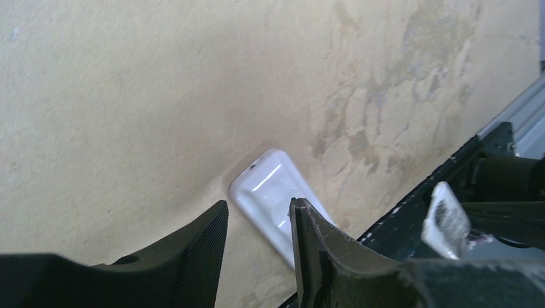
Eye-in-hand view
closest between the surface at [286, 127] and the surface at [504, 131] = surface at [286, 127]
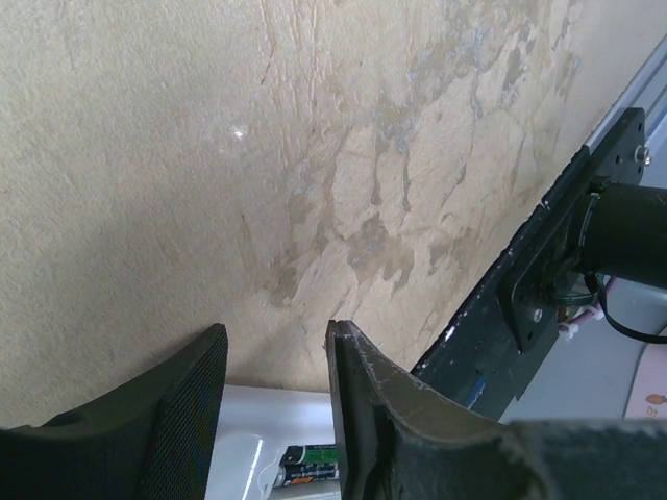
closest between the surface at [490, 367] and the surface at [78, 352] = surface at [78, 352]
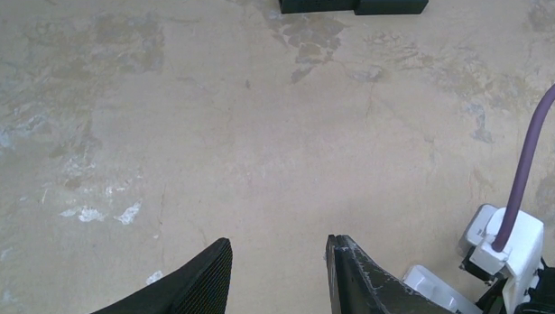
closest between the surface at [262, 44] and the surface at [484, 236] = surface at [484, 236]
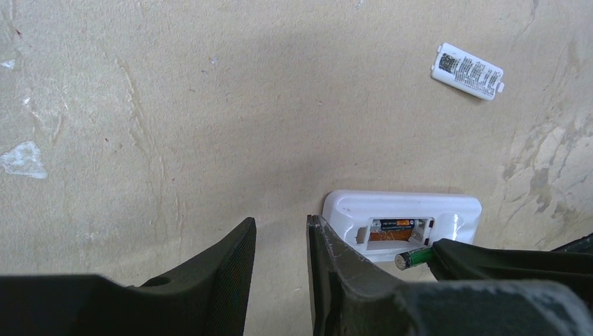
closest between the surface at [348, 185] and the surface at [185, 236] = surface at [185, 236]
